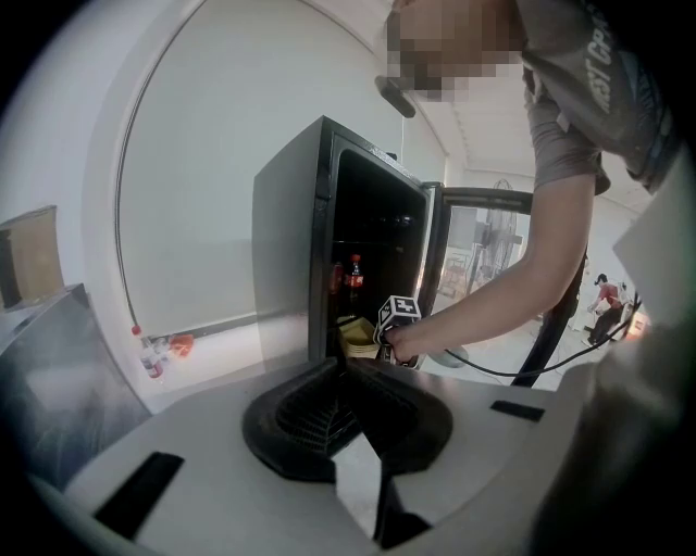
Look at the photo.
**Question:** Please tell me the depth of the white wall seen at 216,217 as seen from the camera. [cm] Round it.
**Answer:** 52 cm

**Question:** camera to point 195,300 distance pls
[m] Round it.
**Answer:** 0.52 m

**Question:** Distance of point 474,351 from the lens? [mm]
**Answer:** 1111 mm

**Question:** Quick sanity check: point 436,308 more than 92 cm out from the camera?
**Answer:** no

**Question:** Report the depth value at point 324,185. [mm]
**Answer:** 189 mm

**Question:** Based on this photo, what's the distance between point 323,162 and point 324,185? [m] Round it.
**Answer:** 0.03 m

